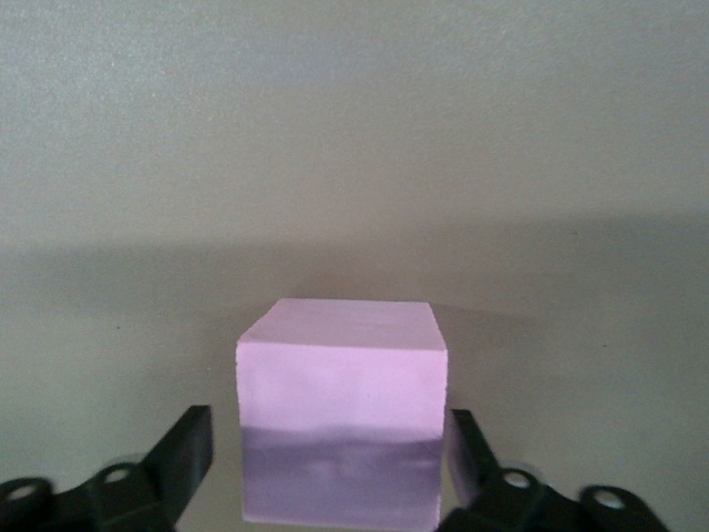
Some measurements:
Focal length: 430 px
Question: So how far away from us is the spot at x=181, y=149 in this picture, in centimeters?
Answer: 16.3 cm.

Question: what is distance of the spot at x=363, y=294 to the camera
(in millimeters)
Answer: 177 mm.

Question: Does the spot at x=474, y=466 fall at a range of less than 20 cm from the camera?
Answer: yes

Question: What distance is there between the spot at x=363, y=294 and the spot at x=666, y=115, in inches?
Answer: That's roughly 5.1 in.

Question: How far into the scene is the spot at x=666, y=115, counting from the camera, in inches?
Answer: Approximately 6.1 in.

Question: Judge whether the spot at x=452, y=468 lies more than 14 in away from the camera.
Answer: no

